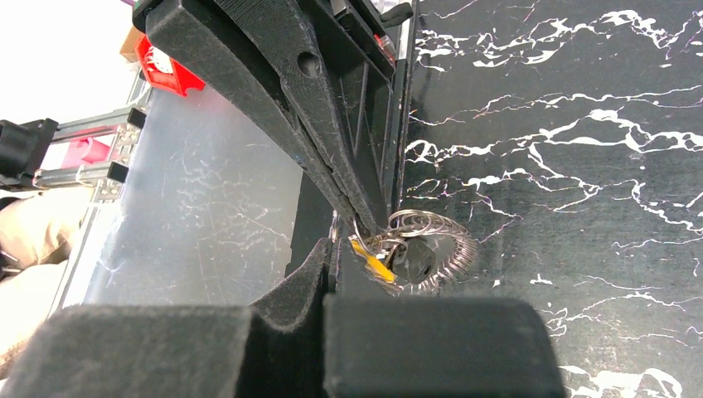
In the real scene, pixel (215, 165) and pixel (213, 147) are separated by thirty-five millimetres, point to point.
Relative to the camera, pixel (46, 70) sits at a depth of eight hundred ninety-eight millimetres.
The range from the camera to pixel (582, 282) is two hundred eighty-five millimetres.
